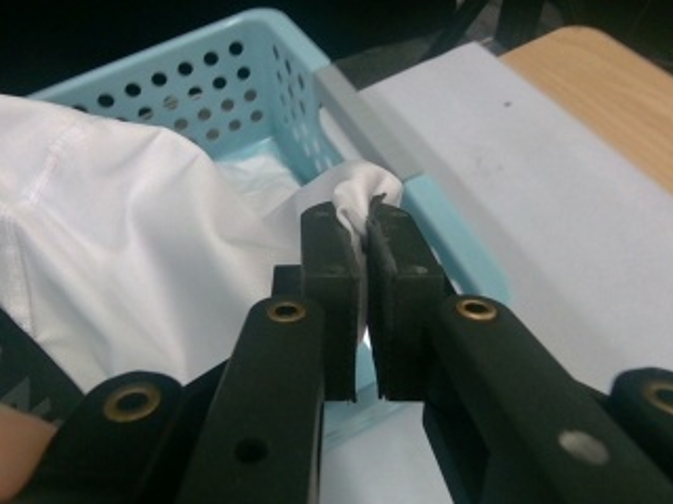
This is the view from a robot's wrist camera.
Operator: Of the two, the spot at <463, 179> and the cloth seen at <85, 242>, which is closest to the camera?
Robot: the cloth seen at <85, 242>
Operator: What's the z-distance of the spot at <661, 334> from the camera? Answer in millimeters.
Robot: approximately 218 mm
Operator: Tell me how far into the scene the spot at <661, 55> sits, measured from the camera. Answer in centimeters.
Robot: approximately 125.1 cm
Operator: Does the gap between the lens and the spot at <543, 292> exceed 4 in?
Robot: yes
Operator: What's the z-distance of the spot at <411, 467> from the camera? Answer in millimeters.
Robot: approximately 198 mm
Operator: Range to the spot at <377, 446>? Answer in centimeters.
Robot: approximately 20.3 cm
